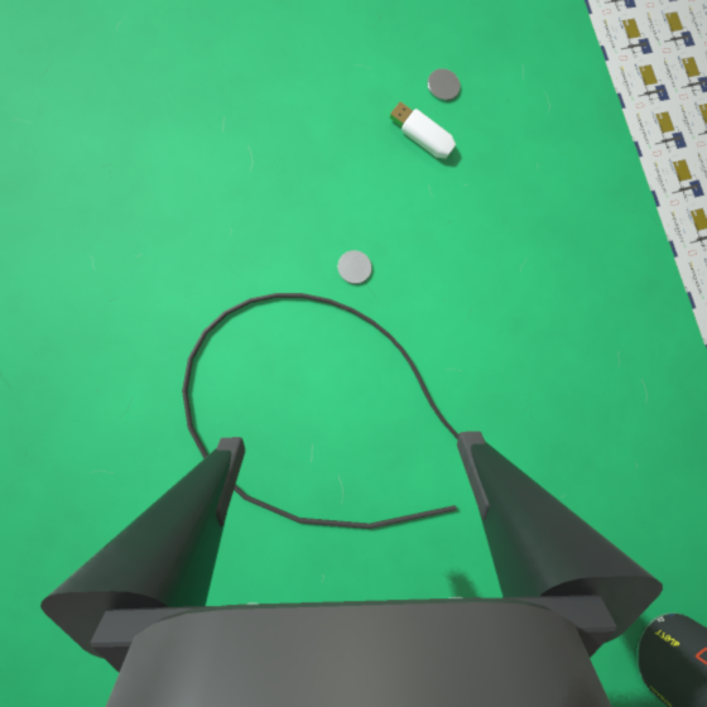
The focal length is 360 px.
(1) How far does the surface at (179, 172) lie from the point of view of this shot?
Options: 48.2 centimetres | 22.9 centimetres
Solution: 22.9 centimetres
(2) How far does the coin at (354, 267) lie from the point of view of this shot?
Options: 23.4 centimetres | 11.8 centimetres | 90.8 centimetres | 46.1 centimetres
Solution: 23.4 centimetres
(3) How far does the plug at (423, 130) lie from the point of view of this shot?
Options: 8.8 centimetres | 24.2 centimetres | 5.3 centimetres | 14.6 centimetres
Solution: 24.2 centimetres
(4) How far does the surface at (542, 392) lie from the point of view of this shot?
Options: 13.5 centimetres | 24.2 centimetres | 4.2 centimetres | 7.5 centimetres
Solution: 24.2 centimetres
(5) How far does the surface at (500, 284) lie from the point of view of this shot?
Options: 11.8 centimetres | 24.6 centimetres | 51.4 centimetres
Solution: 24.6 centimetres
